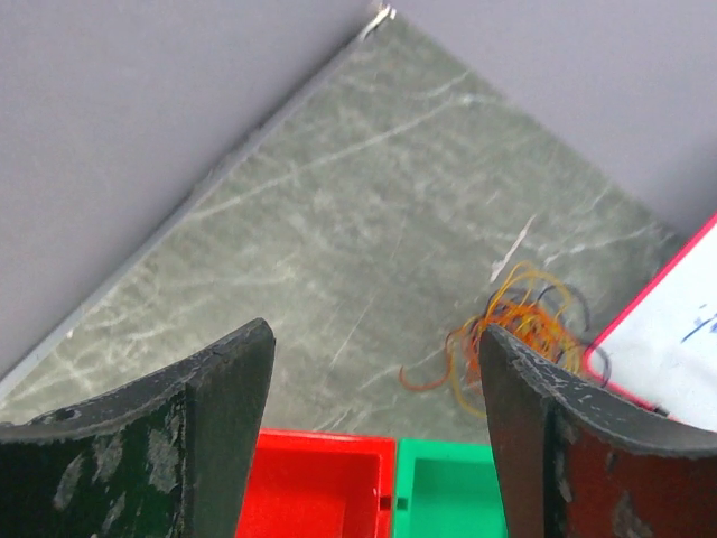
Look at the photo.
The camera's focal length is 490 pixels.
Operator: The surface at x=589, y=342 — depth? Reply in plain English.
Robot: The camera sees the surface at x=589, y=342 at a depth of 51.1 cm.
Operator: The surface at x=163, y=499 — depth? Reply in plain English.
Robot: The camera sees the surface at x=163, y=499 at a depth of 8.1 cm.
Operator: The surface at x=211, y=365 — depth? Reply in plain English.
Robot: The camera sees the surface at x=211, y=365 at a depth of 10.4 cm.
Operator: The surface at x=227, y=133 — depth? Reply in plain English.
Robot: The camera sees the surface at x=227, y=133 at a depth of 48.6 cm.
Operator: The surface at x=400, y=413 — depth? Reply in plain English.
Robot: The camera sees the surface at x=400, y=413 at a depth of 44.9 cm.
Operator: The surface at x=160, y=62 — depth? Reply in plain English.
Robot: The camera sees the surface at x=160, y=62 at a depth of 33.9 cm.
